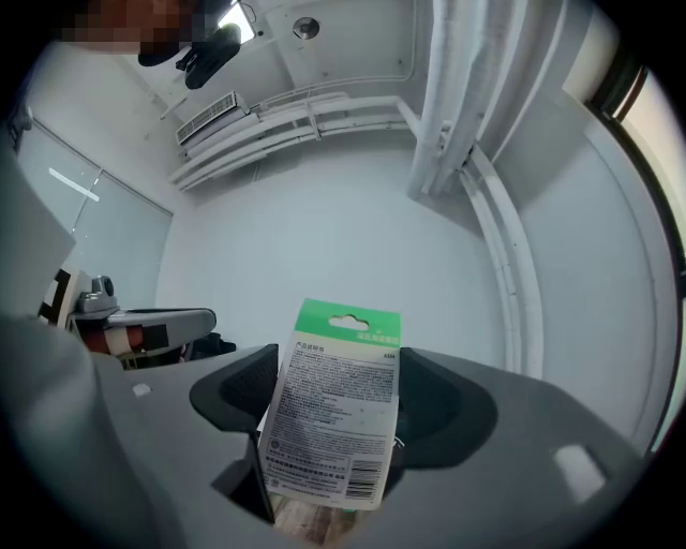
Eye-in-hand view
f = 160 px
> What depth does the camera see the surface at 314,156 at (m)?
Approx. 1.491 metres
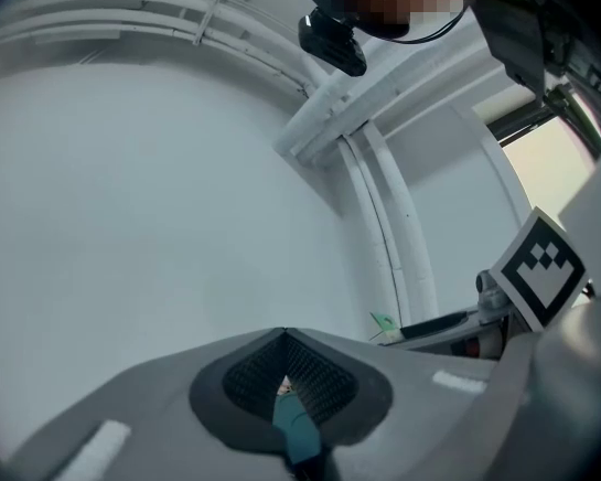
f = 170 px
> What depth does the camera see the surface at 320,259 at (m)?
Approx. 0.918 metres
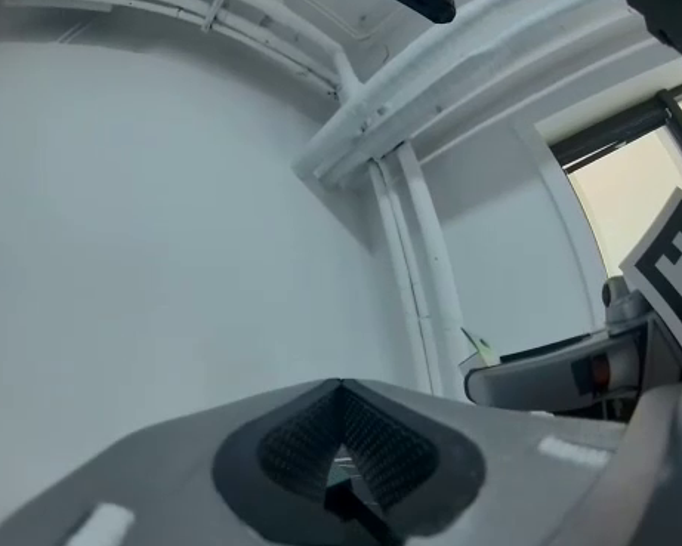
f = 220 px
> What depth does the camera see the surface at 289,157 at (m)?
Approx. 1.141 metres
